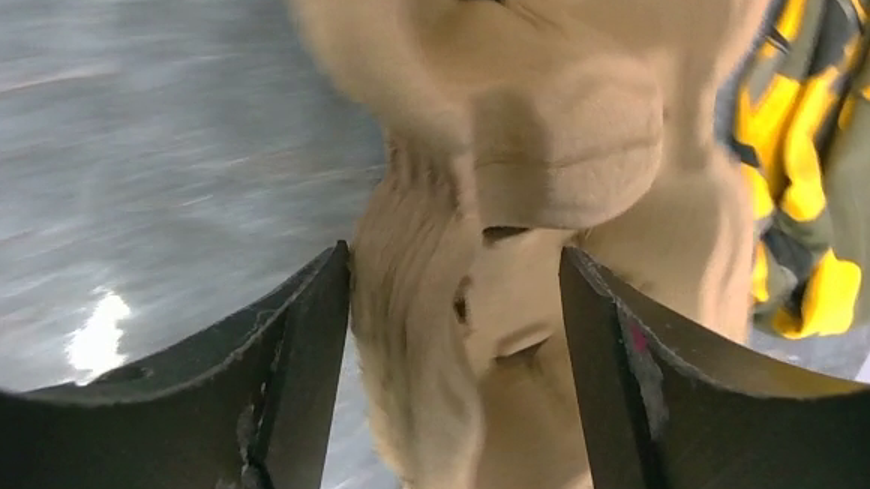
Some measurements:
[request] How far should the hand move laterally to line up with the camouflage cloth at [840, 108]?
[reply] right: 0.185 m
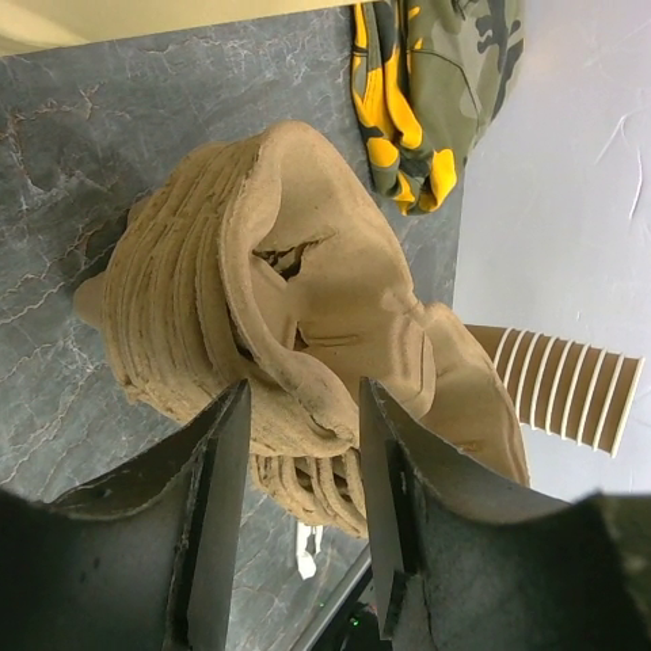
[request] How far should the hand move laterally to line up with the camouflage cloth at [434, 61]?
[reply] right: 0.092 m
